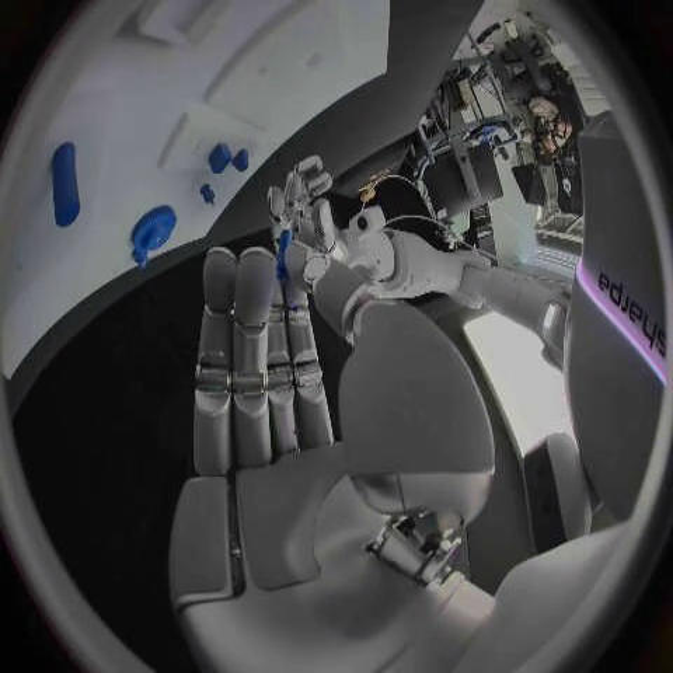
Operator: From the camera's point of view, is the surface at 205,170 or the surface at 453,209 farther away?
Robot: The surface at 453,209.
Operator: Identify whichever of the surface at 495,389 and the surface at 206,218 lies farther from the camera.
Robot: The surface at 495,389.
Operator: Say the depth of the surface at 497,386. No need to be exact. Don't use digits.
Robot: One hundred thirty-two centimetres.
